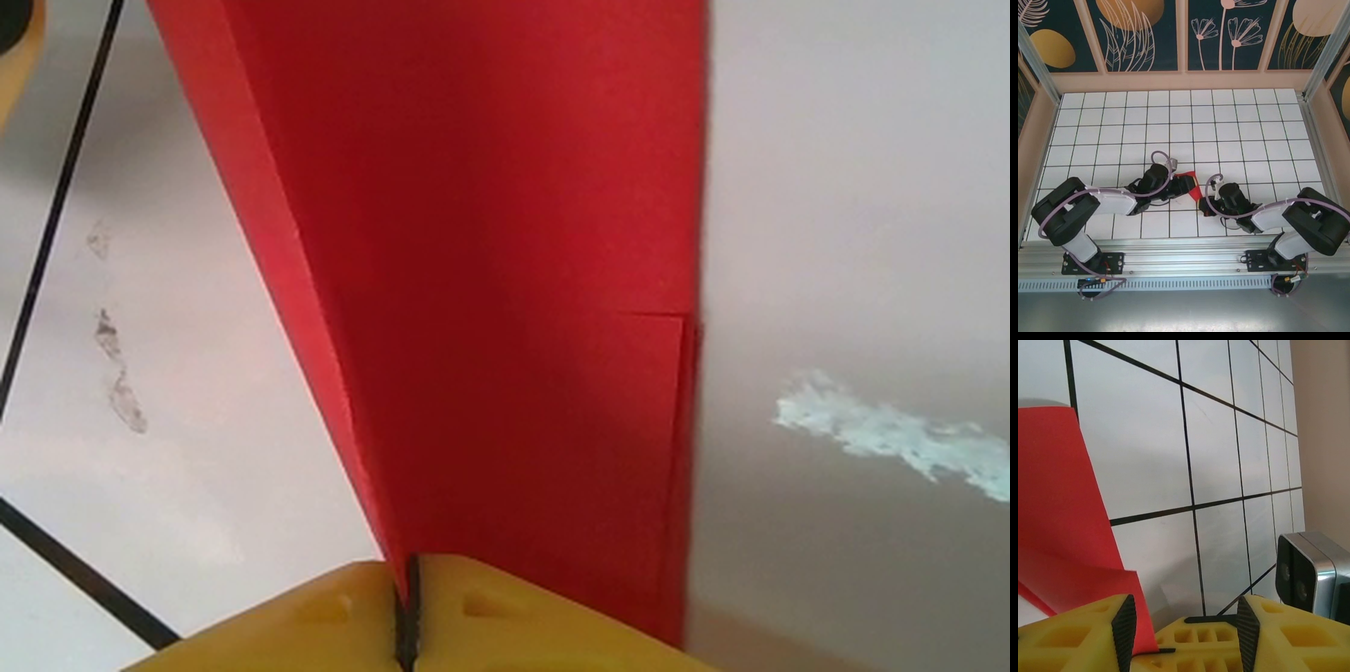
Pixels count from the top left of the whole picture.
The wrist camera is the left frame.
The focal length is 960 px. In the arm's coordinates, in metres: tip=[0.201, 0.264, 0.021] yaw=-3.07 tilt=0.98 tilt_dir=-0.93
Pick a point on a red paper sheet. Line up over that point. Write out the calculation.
Red paper sheet: pixel (463, 88)
Where the gripper would land: (484, 608)
Gap right in the image ~ 0.003 m
Gap up in the image ~ 0.060 m
Image right, in the arm's axes = (cos(yaw), sin(yaw)) = (cos(-3.07), sin(-3.07)) = (-0.997, -0.072)
Image up, in the arm's axes = (-sin(yaw), cos(yaw)) = (0.072, -0.997)
Move = gap right * image right + gap up * image up = 0.003 * (-0.997, -0.072) + 0.060 * (0.072, -0.997) = (0.001, -0.060) m
New position = tip + move = (0.201, 0.264) + (0.001, -0.060) = (0.202, 0.204) m
Length of the move = sqrt(0.001**2 + (-0.060)**2) = 0.060 m
Lined up already (within 0.02 m)? 0.060 >= 0.02, so no
